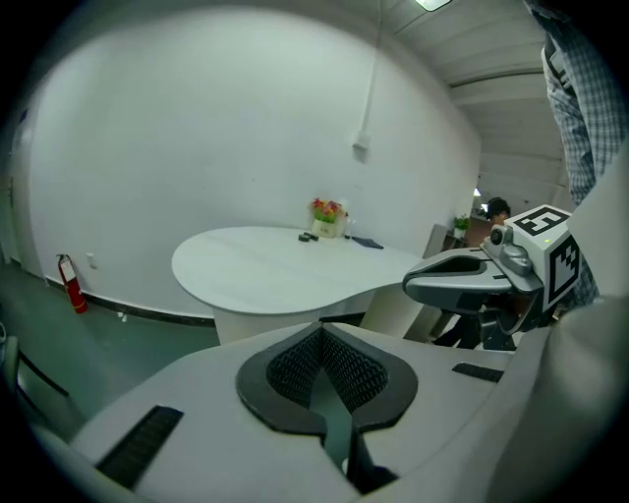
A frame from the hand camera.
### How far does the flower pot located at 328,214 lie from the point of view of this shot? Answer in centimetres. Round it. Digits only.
71

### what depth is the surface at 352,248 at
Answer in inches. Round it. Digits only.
27

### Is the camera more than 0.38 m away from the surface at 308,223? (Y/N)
Y

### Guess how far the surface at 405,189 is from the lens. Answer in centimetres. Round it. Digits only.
94

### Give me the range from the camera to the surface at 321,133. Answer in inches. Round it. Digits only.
26

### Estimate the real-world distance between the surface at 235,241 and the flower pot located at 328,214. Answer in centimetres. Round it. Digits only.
44

